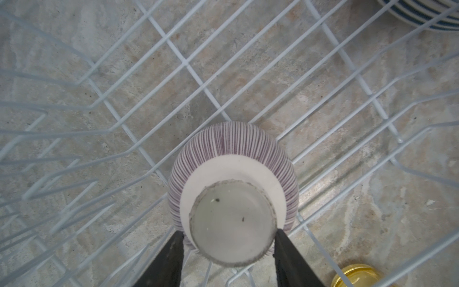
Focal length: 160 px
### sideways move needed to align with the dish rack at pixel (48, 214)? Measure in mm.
Left by 207 millimeters

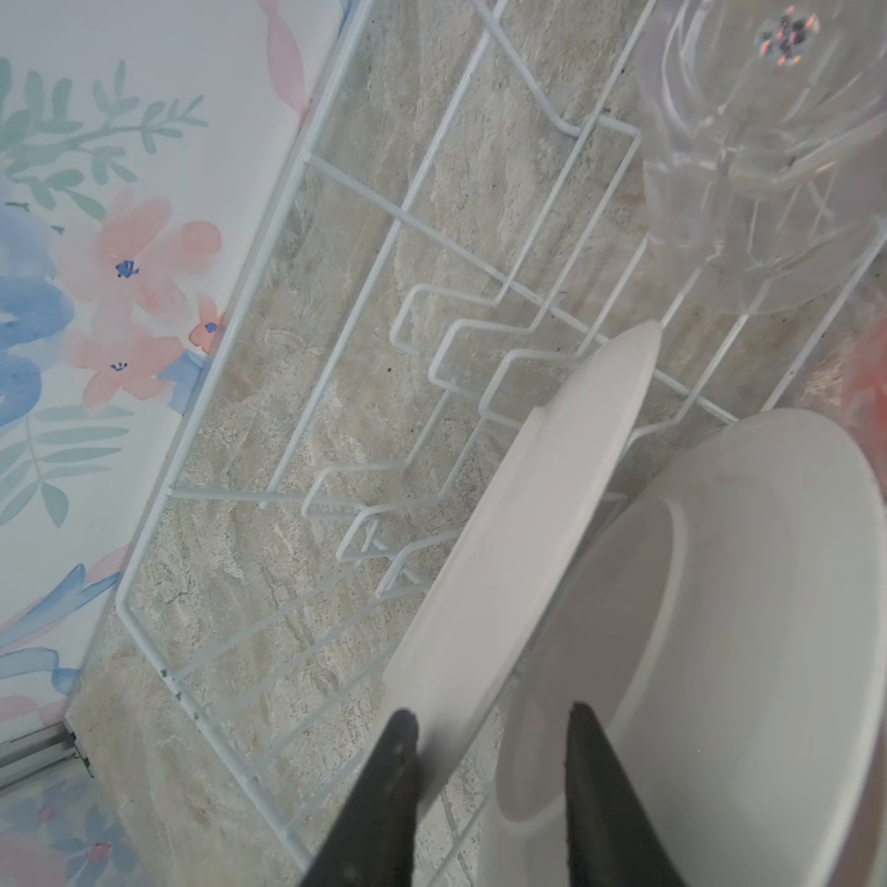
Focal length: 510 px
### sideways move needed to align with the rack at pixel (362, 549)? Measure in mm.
Left by 71 millimeters

